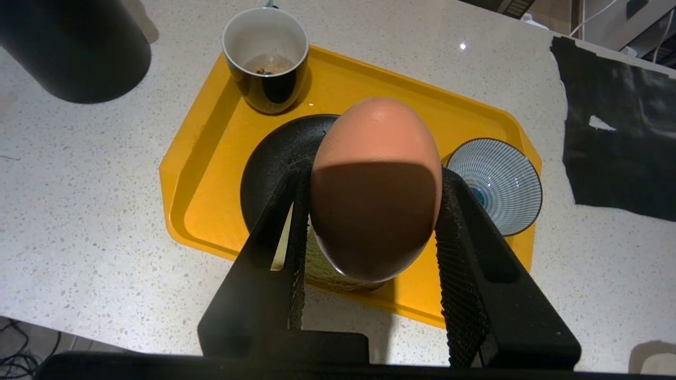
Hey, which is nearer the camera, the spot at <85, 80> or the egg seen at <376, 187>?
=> The egg seen at <376, 187> is nearer the lens.
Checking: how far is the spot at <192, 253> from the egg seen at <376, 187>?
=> About 31.6 cm, straight-line.
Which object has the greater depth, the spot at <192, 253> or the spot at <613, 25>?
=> The more distant is the spot at <613, 25>.
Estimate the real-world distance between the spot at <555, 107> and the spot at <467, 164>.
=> Close to 17.8 cm.
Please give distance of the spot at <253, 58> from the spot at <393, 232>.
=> About 35.4 cm, straight-line.
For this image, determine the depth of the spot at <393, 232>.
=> I'd estimate 10.7 cm.
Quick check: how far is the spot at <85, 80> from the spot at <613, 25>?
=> ~191.0 cm
